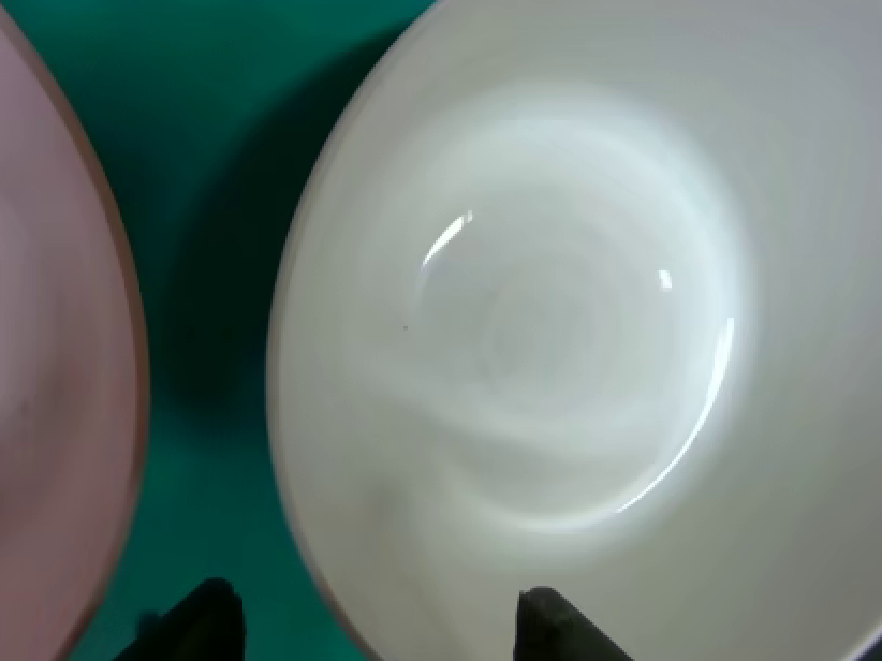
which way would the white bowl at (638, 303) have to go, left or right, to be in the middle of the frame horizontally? left
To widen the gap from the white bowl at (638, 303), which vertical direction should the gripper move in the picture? down
